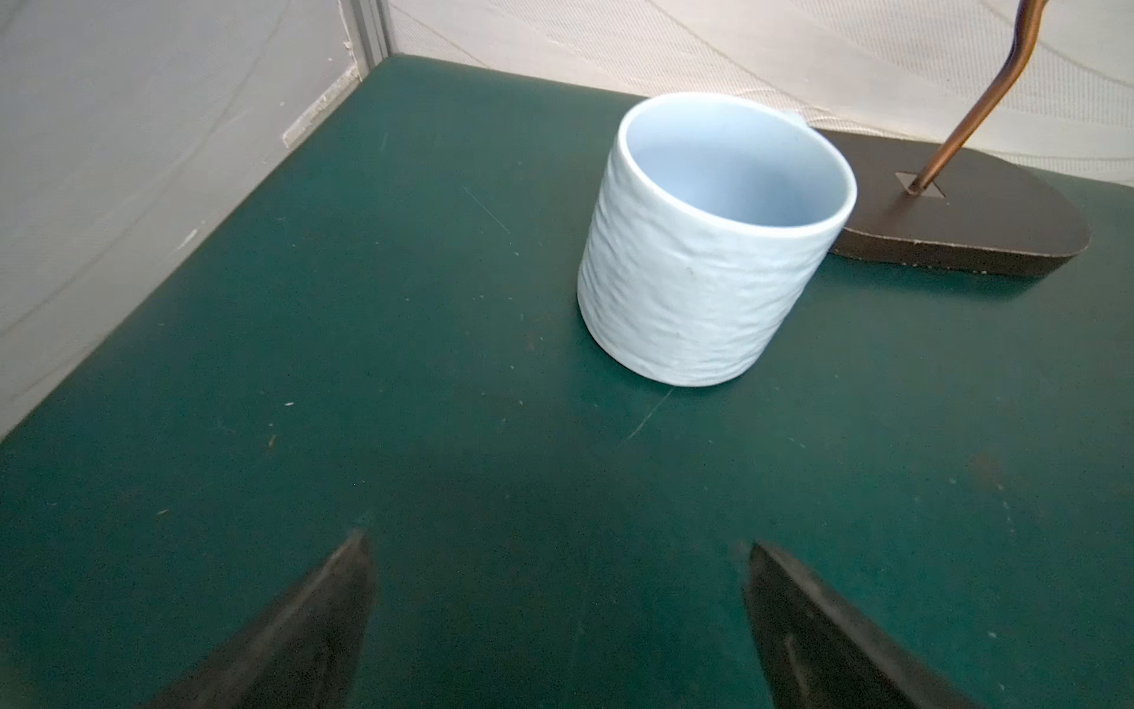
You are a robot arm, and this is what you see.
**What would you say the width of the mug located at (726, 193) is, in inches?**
3.3 inches

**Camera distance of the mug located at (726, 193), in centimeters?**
19.8 centimeters

